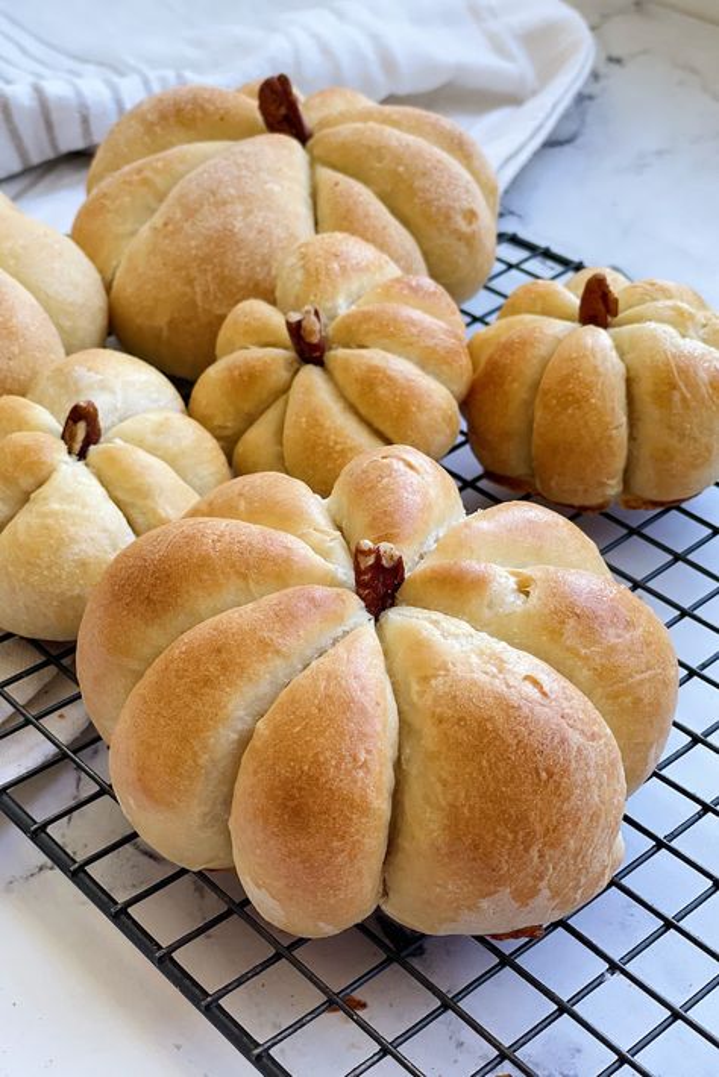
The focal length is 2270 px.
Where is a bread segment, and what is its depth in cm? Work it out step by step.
Location: (492, 784)
Opposite edges: (452, 618), (525, 924)
Size in pixels = sqrt((525 - 452)^2 + (924 - 618)^2) = 315 px
Real size ≈ 5.8 cm
Depth = focal length * real size / size in pixels = 2270 * 5.8 / 315 = 41.8 cm
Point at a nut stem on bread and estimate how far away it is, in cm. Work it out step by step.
Location: (378, 574)
Opposite edges: (376, 543), (378, 616)
Size in pixels = sqrt((378 - 376)^2 + (616 - 543)^2) = 73 px
Real size ≈ 1.4 cm
Depth = focal length * real size / size in pixels = 2270 * 1.4 / 73 = 43.5 cm
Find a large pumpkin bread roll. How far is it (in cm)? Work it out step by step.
Location: (378, 701)
Opposite edges: (82, 642), (660, 751)
Size in pixels = sqrt((660 - 82)^2 + (751 - 642)^2) = 588 px
Real size ≈ 11.1 cm
Depth = focal length * real size / size in pixels = 2270 * 11.1 / 588 = 42.9 cm
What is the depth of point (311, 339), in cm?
52.1
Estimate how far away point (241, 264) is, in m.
0.565
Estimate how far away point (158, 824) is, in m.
0.435
